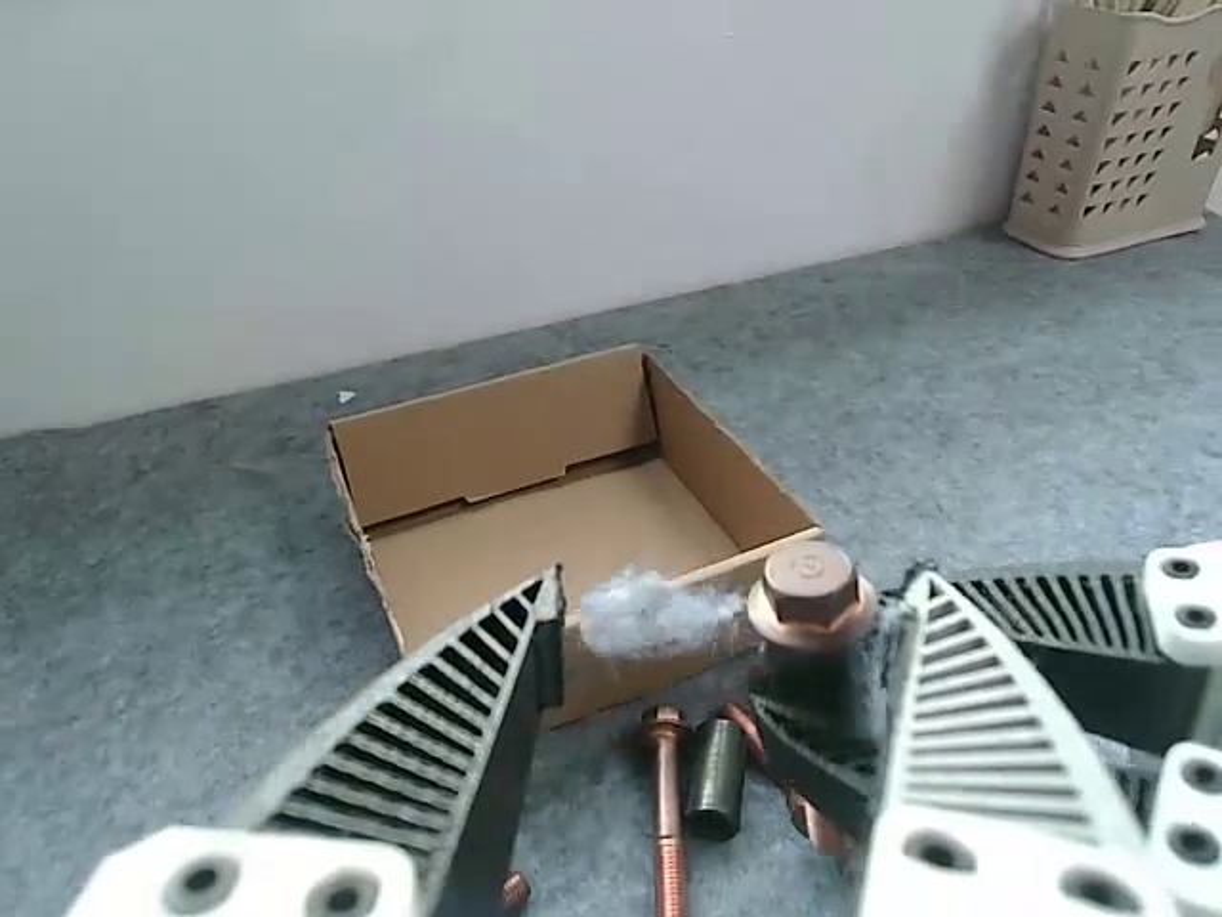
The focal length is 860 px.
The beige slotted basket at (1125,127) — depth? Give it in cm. Looks like 56.1 cm.
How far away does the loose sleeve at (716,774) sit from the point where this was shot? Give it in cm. I'd say 27.7 cm.
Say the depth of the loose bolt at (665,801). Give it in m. About 0.277 m.
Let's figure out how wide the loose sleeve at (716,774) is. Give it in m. Best guess: 0.017 m.
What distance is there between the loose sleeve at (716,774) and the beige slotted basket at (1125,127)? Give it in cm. Straight line: 52.1 cm.
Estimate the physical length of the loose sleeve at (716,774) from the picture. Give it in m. 0.037 m or so.
